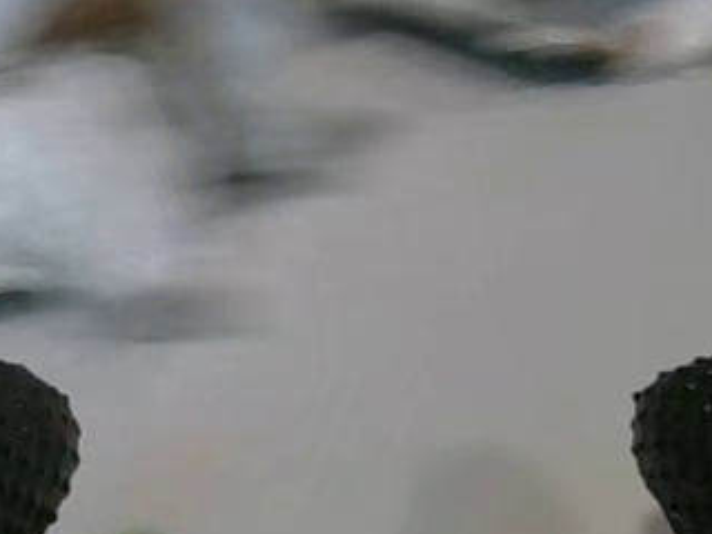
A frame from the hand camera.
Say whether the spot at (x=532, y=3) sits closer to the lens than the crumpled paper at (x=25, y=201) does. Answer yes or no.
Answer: no
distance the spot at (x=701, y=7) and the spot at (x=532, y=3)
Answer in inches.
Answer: 2.1 inches
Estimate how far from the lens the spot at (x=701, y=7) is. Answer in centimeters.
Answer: 28.8 centimeters
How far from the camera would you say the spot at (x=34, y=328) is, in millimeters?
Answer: 180 millimeters
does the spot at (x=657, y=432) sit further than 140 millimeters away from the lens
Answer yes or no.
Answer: no
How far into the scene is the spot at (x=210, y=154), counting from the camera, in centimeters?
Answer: 22.1 centimeters
